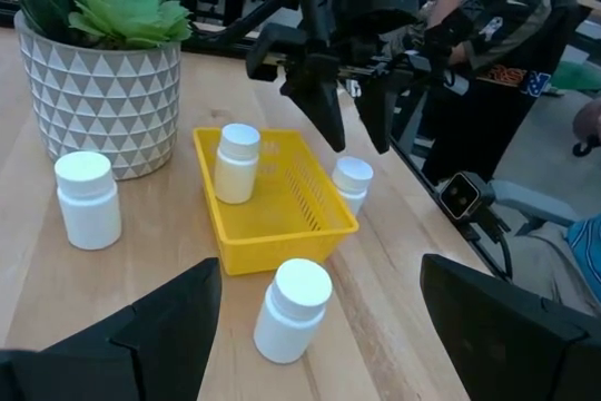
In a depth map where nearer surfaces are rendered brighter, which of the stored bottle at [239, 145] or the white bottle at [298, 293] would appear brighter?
the white bottle

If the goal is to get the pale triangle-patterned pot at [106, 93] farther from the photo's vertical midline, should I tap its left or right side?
right

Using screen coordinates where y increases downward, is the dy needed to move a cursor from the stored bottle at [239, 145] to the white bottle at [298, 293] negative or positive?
positive

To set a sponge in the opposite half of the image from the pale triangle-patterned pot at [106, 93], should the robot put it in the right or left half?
right

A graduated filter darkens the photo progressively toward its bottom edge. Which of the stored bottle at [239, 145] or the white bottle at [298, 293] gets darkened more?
the white bottle

